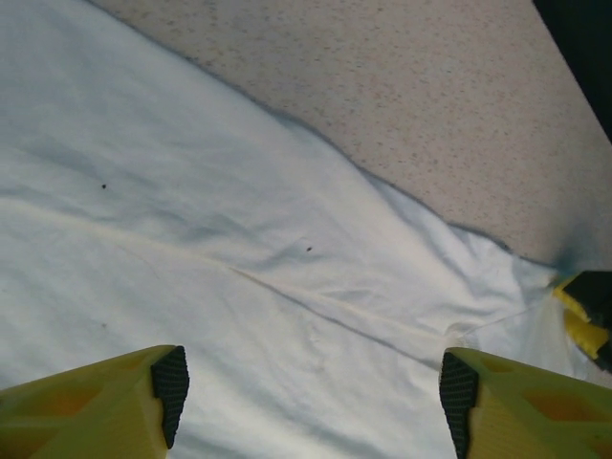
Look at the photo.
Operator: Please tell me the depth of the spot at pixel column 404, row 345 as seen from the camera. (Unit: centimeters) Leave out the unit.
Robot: 31.2
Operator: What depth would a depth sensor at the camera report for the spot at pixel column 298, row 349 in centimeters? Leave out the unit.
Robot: 26.1
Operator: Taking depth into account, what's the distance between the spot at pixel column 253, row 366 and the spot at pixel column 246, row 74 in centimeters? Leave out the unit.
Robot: 19.4
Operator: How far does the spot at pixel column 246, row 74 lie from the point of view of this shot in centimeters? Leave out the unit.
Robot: 24.8
